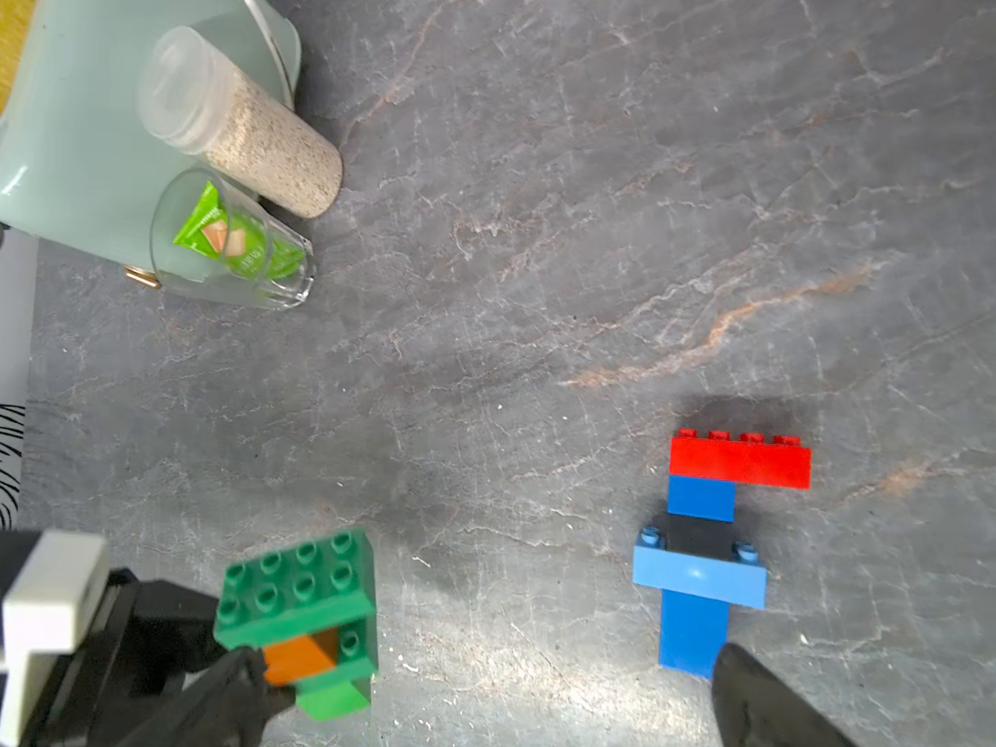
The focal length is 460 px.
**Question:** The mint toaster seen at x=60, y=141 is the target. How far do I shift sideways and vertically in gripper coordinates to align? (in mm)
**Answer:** Left: 271mm, up: 99mm

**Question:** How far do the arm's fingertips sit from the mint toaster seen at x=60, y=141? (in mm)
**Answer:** About 389mm

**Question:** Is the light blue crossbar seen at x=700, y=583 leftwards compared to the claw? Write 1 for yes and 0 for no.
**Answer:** 0

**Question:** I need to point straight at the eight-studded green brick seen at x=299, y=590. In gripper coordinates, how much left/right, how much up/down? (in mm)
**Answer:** Left: 82mm, down: 64mm

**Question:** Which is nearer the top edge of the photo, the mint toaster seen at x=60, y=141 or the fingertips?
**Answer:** The mint toaster seen at x=60, y=141

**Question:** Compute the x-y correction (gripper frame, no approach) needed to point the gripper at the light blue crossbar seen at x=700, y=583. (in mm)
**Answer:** Right: 109mm, down: 95mm

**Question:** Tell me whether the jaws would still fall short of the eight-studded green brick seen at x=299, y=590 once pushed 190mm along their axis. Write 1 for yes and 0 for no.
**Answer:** 0

